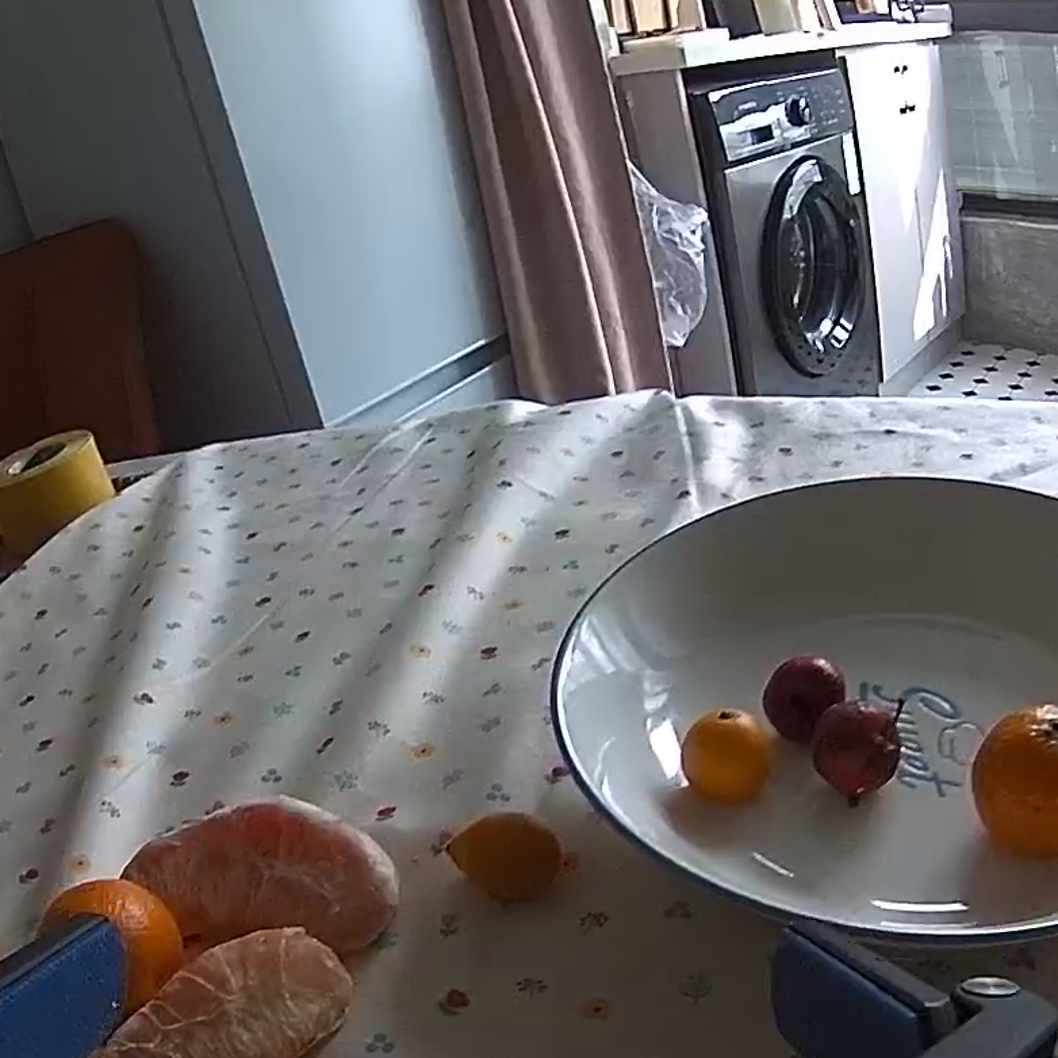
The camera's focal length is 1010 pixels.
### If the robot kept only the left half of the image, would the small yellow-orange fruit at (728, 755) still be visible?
No

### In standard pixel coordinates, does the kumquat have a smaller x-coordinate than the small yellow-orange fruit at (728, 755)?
Yes

